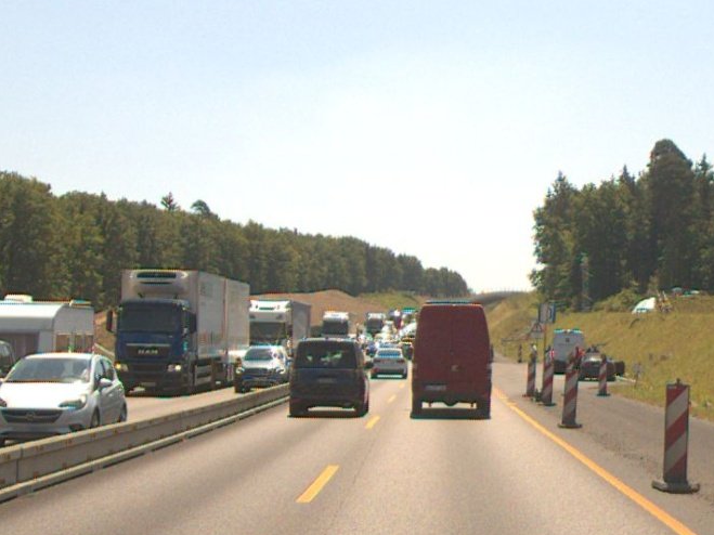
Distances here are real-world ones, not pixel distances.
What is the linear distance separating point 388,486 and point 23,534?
6247 millimetres

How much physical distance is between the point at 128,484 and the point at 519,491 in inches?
183

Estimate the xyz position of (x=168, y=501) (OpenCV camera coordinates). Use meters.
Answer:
(-1.96, 2.33, 18.30)

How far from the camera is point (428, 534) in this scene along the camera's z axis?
15079 millimetres

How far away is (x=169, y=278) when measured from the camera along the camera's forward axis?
59300 mm

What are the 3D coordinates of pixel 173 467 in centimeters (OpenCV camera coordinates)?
(-253, 263, 2431)

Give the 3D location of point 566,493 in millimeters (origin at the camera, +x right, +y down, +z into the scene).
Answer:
(2353, 2425, 19567)

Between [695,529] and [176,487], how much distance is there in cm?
674

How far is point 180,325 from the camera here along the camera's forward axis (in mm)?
58311

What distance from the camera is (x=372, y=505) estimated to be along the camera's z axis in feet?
59.0

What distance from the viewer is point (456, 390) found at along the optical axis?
136 feet

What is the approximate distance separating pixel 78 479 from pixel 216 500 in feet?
11.6

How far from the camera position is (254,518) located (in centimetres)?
1636

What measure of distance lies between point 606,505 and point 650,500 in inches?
33.9

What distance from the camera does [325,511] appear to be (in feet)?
56.5

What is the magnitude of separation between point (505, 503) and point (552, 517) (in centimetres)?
156

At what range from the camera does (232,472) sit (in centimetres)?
2296

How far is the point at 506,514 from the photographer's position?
673 inches
